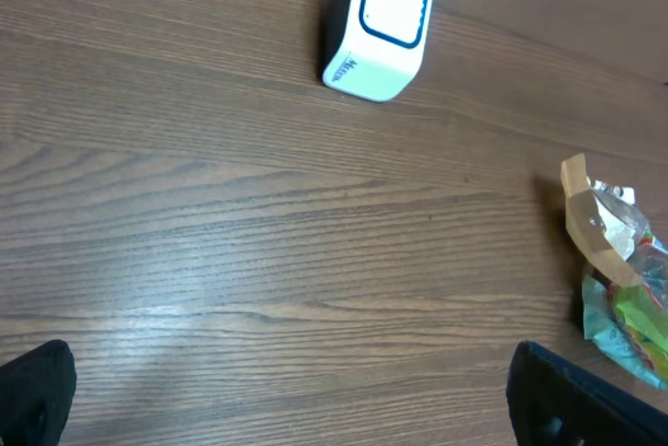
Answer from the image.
Straight-line range from the fingertips to the white scanner at (377, 19): 36.4 cm.
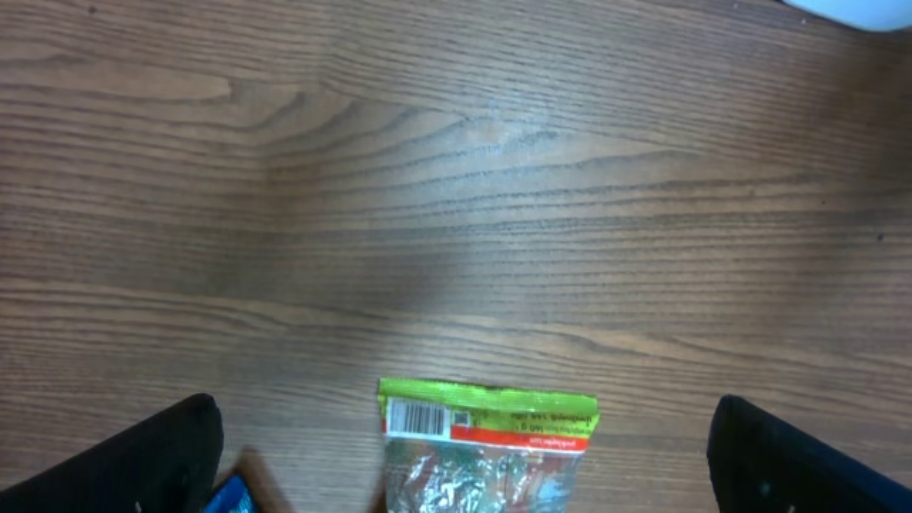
Straight-line range from the fingertips to the QR code at (460, 415): 19.6 cm.
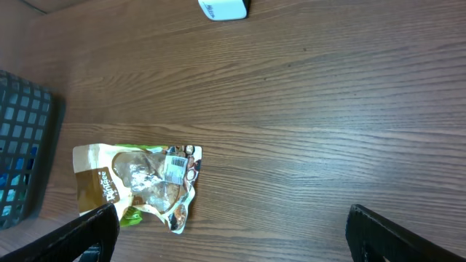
Straight-line range from the fingertips to the white label at (175, 162): 36.4 cm.
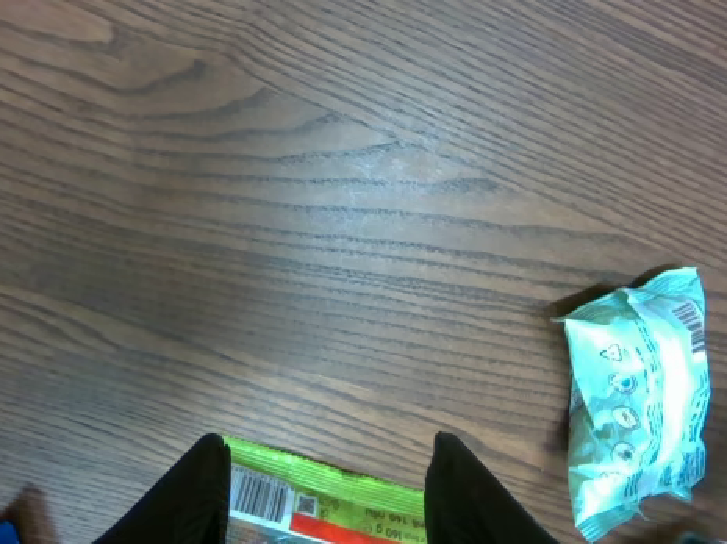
Straight-line range from the fingertips to the QR code at (307, 501): 16.9 cm.
